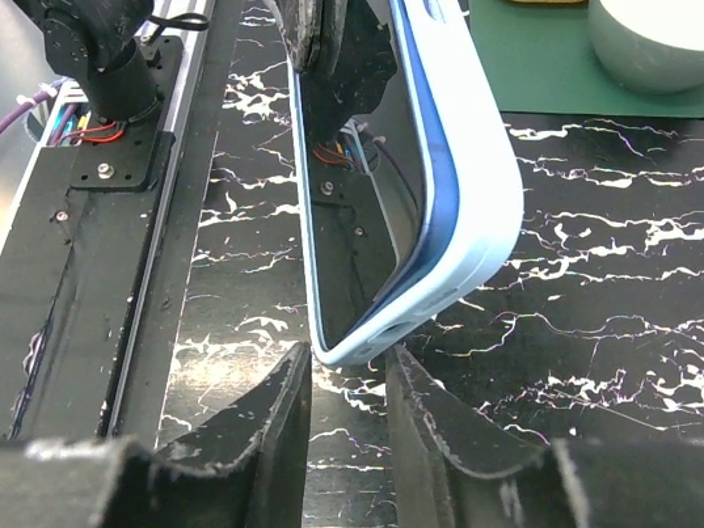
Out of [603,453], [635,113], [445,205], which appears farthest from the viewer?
[635,113]

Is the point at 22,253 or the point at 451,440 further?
the point at 22,253

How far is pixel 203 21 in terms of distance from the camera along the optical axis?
508 millimetres

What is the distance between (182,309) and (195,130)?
19.2 centimetres

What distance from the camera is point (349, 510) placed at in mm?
326

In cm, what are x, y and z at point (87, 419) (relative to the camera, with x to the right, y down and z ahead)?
(-18.9, 11.1, 35.9)

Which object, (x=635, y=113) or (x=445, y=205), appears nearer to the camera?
(x=445, y=205)

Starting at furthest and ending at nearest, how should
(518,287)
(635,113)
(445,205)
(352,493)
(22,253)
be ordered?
(635,113)
(22,253)
(518,287)
(352,493)
(445,205)

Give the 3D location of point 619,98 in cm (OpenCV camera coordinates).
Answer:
(25.5, -15.7, 49.3)

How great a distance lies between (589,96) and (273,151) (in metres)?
0.306

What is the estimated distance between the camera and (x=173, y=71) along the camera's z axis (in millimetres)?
523

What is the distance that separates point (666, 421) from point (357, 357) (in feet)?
1.073

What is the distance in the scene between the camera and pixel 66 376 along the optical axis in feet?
1.231

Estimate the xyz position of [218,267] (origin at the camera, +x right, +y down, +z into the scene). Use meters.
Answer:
(-0.109, 0.004, 0.420)

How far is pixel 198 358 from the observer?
382mm

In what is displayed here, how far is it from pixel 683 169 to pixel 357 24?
448 millimetres

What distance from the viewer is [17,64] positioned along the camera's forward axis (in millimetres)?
551

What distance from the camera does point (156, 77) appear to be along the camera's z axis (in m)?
0.517

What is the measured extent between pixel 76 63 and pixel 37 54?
0.657 ft

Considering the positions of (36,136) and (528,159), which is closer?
(528,159)

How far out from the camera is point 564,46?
0.531 metres

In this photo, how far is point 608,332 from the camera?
1.248 feet

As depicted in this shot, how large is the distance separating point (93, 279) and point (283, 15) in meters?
0.335
